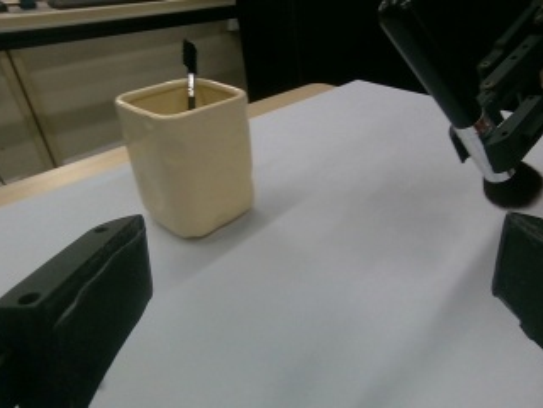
Measured from the camera, the thick black makeup brush at (433, 68) is 17 centimeters away.
The estimated distance from the cream square cup at (189, 162) to the point at (382, 191) is 19 centimeters.
Between the thin black brush at (190, 63) and the cream square cup at (189, 162), the lens is nearest to the cream square cup.
The estimated depth of the point at (350, 215) from the camera is 33 centimeters.
From the thin black brush at (190, 63) to the point at (475, 191) it is 29 centimeters.
In the comparison between the point at (382, 191) and the point at (165, 313), the closer to the camera is the point at (165, 313).
Between the point at (501, 136) and the point at (60, 284), the one that lies farther from the camera is the point at (501, 136).
The point at (475, 191) has a depth from the camera of 35 centimeters.
